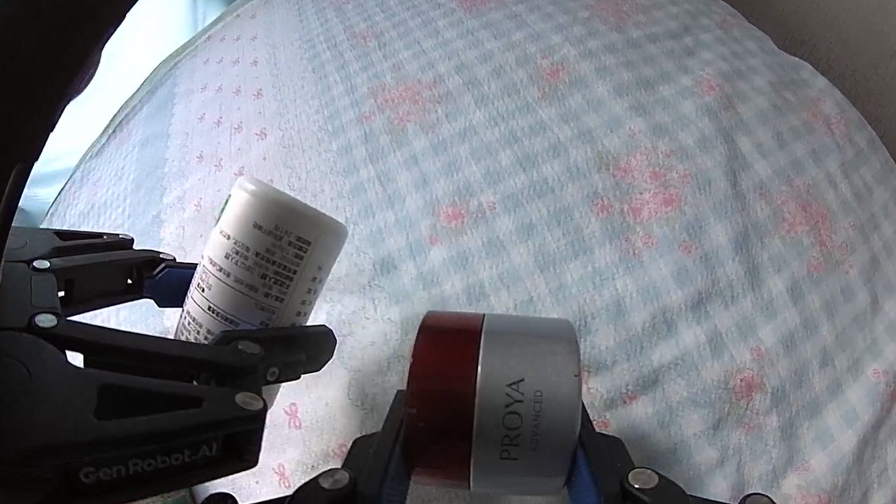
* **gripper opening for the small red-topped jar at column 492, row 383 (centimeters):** 4.3
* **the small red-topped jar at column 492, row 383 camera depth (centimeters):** 9.5
